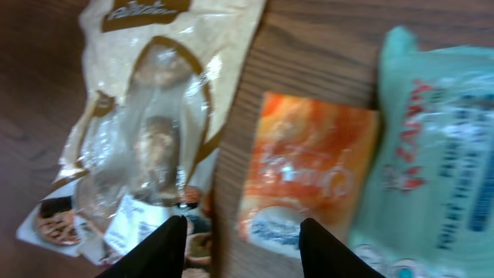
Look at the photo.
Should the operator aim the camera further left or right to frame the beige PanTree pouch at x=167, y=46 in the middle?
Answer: left
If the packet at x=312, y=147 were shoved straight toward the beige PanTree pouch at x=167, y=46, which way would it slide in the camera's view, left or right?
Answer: left
